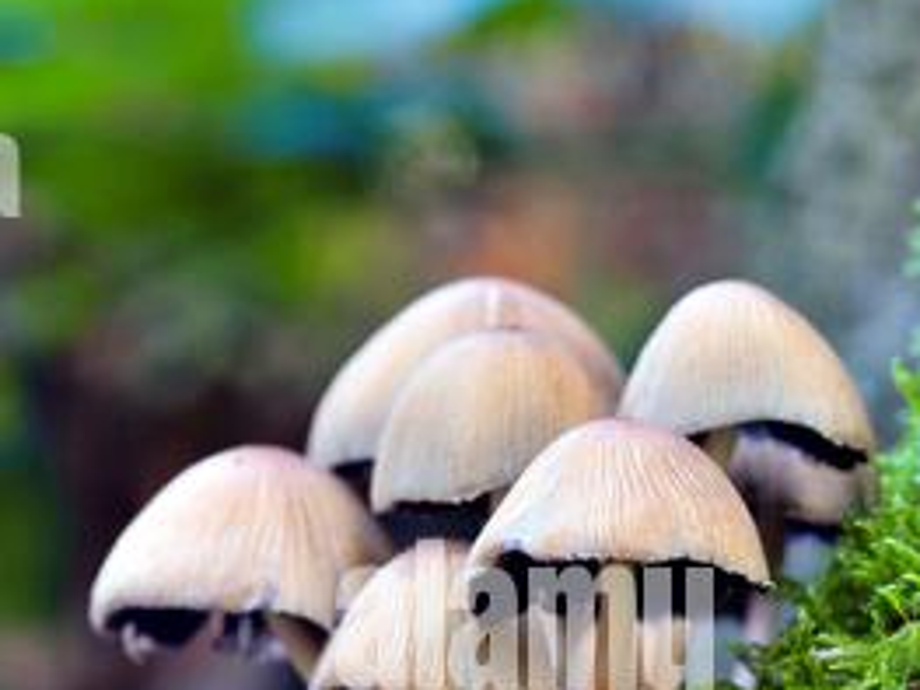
Say how far the cluster of mushrooms seen at (x=463, y=677) is from the mushroom cap seen at (x=421, y=337). In centimetres, please. Round it. Return JSON.

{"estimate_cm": 5}

If you stretched a string from pixel (x=799, y=677) straight to the mushroom seen at (x=631, y=534), how long would it be? In centimetres, please. Round it. Return JSON.

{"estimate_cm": 3}

What's the range from the camera to the mushroom seen at (x=631, y=534)? In centimetres, please. Round it. Return JSON.

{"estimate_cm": 25}

camera to the mushroom cap seen at (x=421, y=337) distance pls
In centimetres, please. Round it. Return JSON.

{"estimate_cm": 30}

Pixel (x=757, y=352) and pixel (x=246, y=492): distance? In centimetres, please. Round it. Return JSON.

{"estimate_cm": 6}

Camera distance of the cluster of mushrooms? In centimetres, please. Round it. Return JSON.

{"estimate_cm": 27}

is the camera less than 10 centimeters away from pixel (x=246, y=492)
Return JSON.

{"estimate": false}

Is pixel (x=841, y=677) less than 61 centimeters from the camera? Return JSON.

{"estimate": true}

